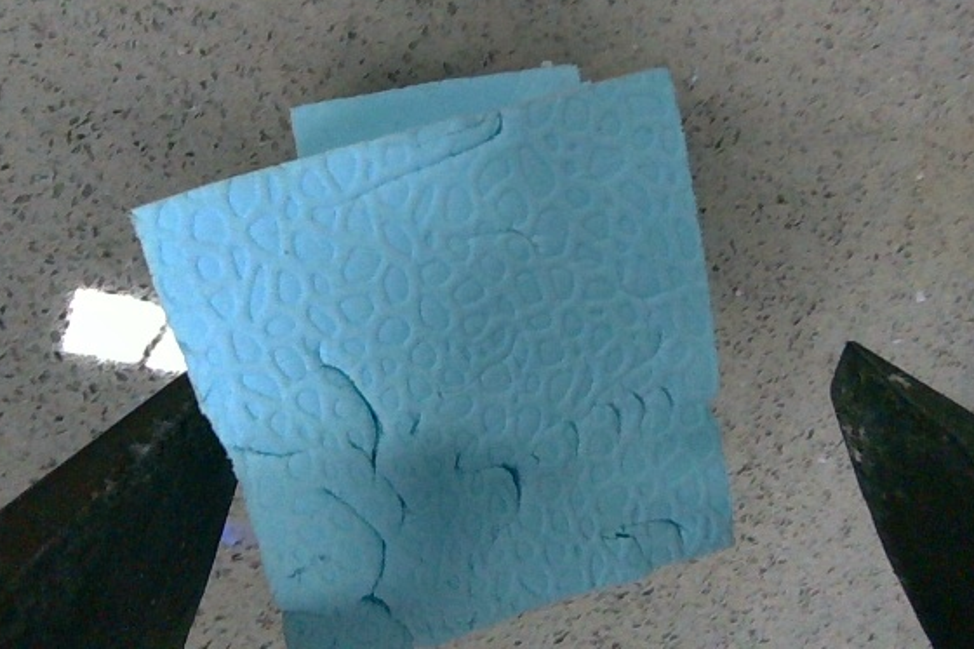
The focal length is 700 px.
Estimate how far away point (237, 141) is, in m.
0.181
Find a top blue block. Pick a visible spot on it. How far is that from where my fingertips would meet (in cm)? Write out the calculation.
Where the fingertips would meet: at (542, 367), depth ≈ 10.2 cm
Top blue block: at (458, 355), depth ≈ 7.8 cm
Forward = object depth − fingertip depth = 7.8 − 10.2 = -2.4 cm
Right of the fingertips ≈ -1.2 cm
Down from the fingertips ≈ -0.6 cm
Distance = √(forward² + right² + down²) = √((-2.4)² + (-1.2)² + (-0.6)²) = 2.7 cm
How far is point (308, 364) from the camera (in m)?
0.076
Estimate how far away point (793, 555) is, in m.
0.229
